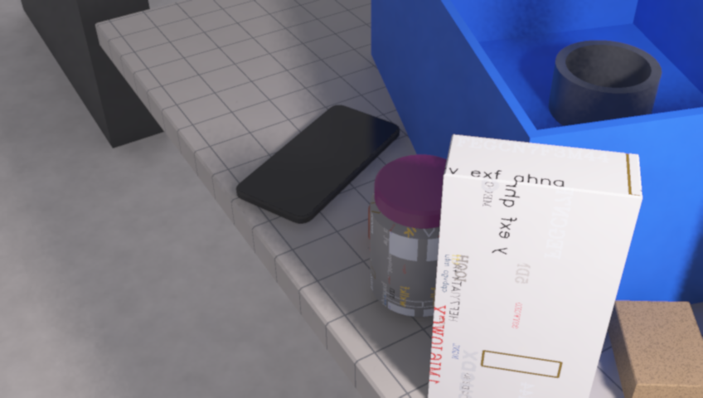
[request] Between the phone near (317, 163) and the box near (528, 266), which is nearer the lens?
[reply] the box
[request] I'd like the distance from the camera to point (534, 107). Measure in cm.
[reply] Approximately 79.6 centimeters.
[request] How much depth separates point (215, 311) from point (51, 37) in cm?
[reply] Roughly 63.2 centimeters farther from the camera.
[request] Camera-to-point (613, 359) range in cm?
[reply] Estimated at 56.6 centimeters.
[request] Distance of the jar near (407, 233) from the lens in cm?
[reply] Looks like 54.5 centimeters.
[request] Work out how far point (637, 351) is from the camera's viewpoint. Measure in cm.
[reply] About 53.5 centimeters.
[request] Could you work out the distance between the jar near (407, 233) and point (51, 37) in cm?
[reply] Around 188.9 centimeters, point to point.
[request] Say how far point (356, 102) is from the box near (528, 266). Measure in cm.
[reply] About 39.5 centimeters, straight-line.
